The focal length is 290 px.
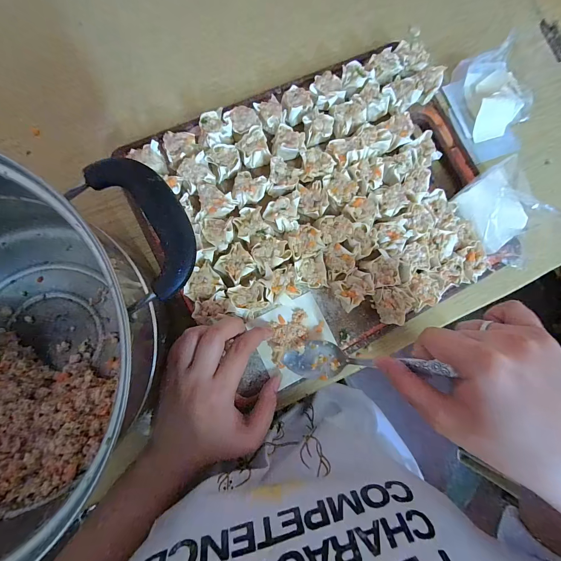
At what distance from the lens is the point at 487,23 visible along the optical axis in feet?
1.237

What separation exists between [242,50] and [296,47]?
6.8 centimetres

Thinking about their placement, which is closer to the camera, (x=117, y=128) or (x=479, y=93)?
(x=117, y=128)

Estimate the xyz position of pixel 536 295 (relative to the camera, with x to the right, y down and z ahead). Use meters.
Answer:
(1.317, 0.076, 1.479)

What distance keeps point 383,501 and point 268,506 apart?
8.1 cm

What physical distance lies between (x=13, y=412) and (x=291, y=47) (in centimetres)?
48.7

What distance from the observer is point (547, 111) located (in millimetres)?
373

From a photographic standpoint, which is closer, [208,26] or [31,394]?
[31,394]

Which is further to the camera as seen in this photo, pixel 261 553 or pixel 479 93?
pixel 479 93

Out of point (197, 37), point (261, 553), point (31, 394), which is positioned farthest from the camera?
point (197, 37)

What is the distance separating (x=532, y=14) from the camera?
1.292 feet

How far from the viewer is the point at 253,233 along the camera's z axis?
0.289m

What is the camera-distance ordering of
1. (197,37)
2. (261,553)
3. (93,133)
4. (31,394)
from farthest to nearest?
(197,37), (93,133), (31,394), (261,553)

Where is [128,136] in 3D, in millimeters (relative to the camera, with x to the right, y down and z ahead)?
(-170, -161, 321)

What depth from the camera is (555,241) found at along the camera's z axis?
35.2 cm

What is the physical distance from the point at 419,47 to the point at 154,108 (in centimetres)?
31.2

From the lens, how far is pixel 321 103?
317mm

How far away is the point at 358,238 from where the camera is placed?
300 mm

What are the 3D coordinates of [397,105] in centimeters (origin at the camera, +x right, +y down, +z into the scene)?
(13.4, -19.9, 32.8)

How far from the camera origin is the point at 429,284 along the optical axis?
0.980 feet

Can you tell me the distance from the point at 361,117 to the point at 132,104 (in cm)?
25.8

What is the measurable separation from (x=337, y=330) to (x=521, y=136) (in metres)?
0.355

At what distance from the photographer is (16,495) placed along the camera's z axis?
0.226 meters
